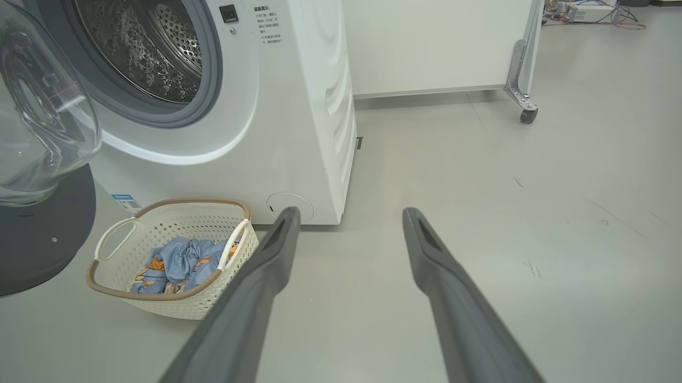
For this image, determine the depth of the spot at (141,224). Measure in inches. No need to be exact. About 23in
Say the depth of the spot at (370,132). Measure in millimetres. About 976mm
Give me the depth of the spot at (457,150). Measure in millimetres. About 818mm
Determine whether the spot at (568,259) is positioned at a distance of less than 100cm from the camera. Yep
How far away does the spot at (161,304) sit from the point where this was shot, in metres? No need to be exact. About 0.45m
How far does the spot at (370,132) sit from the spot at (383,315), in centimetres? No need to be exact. About 69cm
